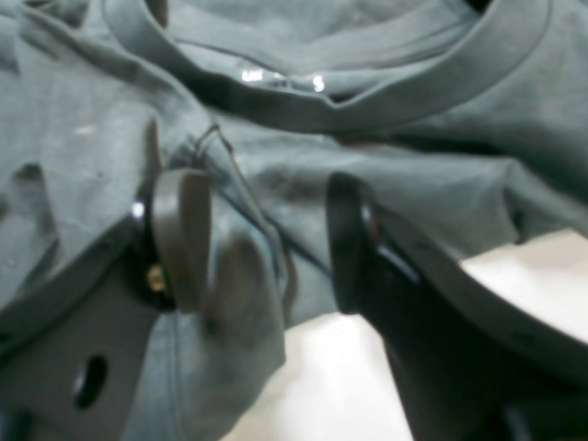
Any idea how far the point at x=346, y=365 is from the point at x=315, y=406, in m? Digits only.
0.024
I'd like the distance from the camera to the point at x=315, y=406. (Unit: m) Digits only.
0.157
depth from camera for the point at x=579, y=321
(Unit: m) Digits only.
0.156
How much distance separates the camera from the point at x=579, y=252, in m? Digits only.
0.155
Distance, the point at x=291, y=390 to the point at x=579, y=321, in m? Digits only.
0.130
Are the camera and the point at x=291, y=390 more than 0.08 metres apart? Write 1 for yes and 0 for no.
1
